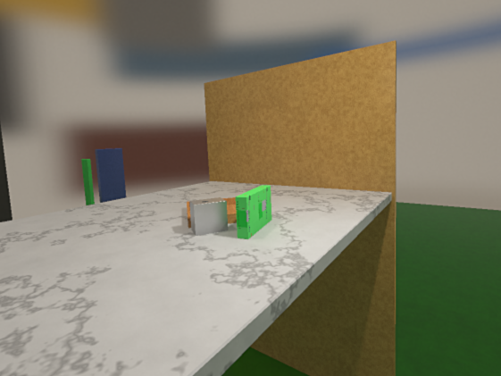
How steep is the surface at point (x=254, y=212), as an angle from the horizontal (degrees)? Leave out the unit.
90
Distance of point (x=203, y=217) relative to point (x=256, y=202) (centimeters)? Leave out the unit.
12.2
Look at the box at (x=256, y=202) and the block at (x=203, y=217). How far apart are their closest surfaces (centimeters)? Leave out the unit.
4.4
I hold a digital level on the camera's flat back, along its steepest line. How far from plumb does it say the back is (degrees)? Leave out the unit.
9
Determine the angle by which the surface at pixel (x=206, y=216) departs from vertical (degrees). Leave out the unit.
0
